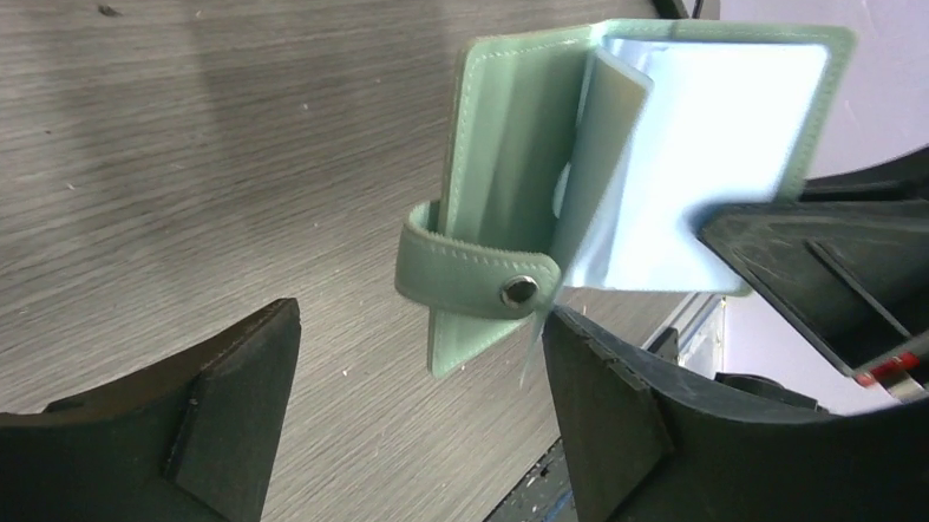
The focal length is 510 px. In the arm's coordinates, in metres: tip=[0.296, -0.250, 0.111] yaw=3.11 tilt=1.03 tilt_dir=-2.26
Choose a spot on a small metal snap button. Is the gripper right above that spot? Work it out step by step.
Small metal snap button: at (521, 288)
Spot straight below the gripper: (417, 310)
Offset right in the picture: about 0.005 m
Offset up in the picture: about 0.010 m
Picture right, in the arm's axes = (cos(yaw), sin(yaw)) = (cos(3.11), sin(3.11)) = (-1.000, 0.032)
Picture up, in the arm's axes = (-sin(yaw), cos(yaw)) = (-0.032, -1.000)
Move = offset right * picture right + offset up * picture up = 0.005 * (-1.000, 0.032) + 0.010 * (-0.032, -1.000) = (-0.005, -0.010) m
Goal = tip + move = (0.296, -0.250) + (-0.005, -0.010) = (0.291, -0.260) m
Distance to move = sqrt((-0.005)^2 + (-0.010)^2) = 0.011 m
Lined up (within 0.02 m)? 0.011 < 0.02, so yes
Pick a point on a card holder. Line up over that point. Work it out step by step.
Card holder: at (548, 87)
Spot straight below the gripper: (417, 310)
Offset right in the picture: about 0.020 m
Offset up in the picture: about 0.062 m
Picture right, in the arm's axes = (cos(yaw), sin(yaw)) = (cos(3.11), sin(3.11)) = (-1.000, 0.032)
Picture up, in the arm's axes = (-sin(yaw), cos(yaw)) = (-0.032, -1.000)
Move = offset right * picture right + offset up * picture up = 0.020 * (-1.000, 0.032) + 0.062 * (-0.032, -1.000) = (-0.022, -0.061) m
Goal = tip + move = (0.296, -0.250) + (-0.022, -0.061) = (0.274, -0.311) m
Distance to move = sqrt((-0.022)^2 + (-0.061)^2) = 0.065 m
Lined up already (within 0.02 m)? 0.065 >= 0.02, so no
